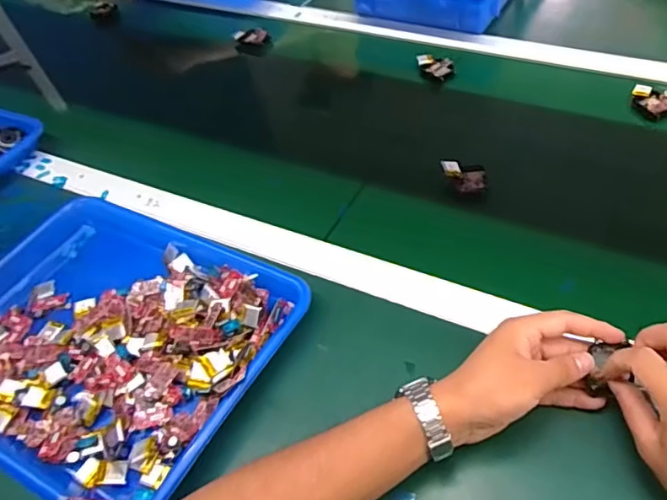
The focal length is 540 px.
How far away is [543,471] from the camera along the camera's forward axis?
1.238 ft

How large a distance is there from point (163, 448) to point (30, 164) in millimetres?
455

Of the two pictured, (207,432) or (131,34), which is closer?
(207,432)

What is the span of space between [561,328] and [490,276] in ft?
0.697

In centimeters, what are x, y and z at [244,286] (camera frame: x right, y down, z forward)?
(-7.7, 3.4, 51.0)

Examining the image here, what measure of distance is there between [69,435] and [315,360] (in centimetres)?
20.8

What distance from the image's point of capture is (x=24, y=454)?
481mm

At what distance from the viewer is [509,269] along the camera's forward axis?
1.923 feet

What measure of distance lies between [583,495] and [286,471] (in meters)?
0.215

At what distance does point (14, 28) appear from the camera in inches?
53.75

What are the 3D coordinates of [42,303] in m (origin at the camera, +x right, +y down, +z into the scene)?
(-0.279, 0.055, 0.584)

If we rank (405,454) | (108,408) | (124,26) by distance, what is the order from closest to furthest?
(405,454)
(108,408)
(124,26)

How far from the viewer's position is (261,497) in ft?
1.146

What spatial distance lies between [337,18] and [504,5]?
0.262 metres

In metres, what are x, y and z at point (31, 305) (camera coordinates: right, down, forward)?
(-0.289, 0.057, 0.584)

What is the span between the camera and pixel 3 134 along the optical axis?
752mm

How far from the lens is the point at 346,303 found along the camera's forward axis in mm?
505

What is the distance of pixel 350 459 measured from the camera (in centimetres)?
35.5

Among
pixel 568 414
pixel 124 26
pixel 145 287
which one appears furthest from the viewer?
pixel 124 26

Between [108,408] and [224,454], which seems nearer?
[224,454]

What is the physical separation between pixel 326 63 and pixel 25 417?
3.597 ft

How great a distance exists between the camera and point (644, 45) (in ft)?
2.545

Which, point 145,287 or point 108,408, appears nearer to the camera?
point 108,408
